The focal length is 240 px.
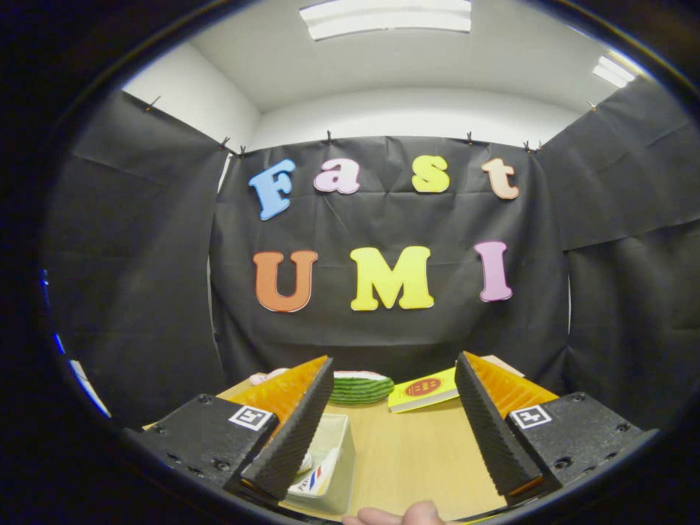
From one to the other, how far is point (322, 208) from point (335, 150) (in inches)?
18.91

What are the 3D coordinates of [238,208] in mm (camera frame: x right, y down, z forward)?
(-703, -378, 1344)

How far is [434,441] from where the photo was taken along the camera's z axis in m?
0.40

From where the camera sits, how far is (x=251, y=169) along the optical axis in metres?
1.46

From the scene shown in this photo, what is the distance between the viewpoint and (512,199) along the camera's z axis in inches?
39.23

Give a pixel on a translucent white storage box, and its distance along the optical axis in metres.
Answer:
(338, 445), 0.284 metres

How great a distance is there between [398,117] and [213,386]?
2222 mm

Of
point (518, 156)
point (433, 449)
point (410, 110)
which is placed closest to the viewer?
point (433, 449)

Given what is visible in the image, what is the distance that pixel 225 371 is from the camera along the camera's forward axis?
103.8 cm

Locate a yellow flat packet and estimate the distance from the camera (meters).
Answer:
[424,390], 0.624 meters

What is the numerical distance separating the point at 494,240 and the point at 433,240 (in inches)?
11.70

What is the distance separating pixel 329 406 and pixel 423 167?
52.90 inches

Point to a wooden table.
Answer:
(417, 459)

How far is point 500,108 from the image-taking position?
124.2cm

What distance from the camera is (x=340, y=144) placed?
52.49 inches

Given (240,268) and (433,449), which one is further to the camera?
(240,268)

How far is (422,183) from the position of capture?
1.14 metres

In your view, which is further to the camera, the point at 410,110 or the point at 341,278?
the point at 410,110

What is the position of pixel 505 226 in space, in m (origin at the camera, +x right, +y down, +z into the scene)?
(0.739, -0.212, 0.967)

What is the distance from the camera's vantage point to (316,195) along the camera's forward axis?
1.25 m
